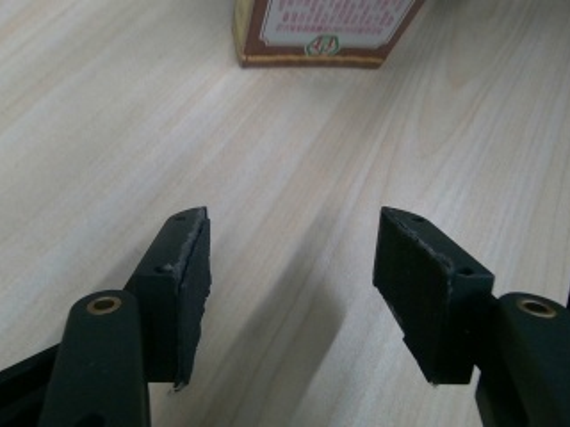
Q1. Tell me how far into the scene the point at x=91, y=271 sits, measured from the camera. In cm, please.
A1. Approximately 10.7 centimeters.

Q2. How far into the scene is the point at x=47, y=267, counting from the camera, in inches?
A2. Close to 4.1 inches.

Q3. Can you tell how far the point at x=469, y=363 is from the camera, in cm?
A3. 7.2 centimeters, roughly.

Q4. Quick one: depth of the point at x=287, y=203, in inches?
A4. It's roughly 5.2 inches from the lens.

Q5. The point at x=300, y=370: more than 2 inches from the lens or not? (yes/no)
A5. yes

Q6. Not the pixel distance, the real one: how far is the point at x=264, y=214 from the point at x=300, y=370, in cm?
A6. Somewhere around 4.9 centimeters.

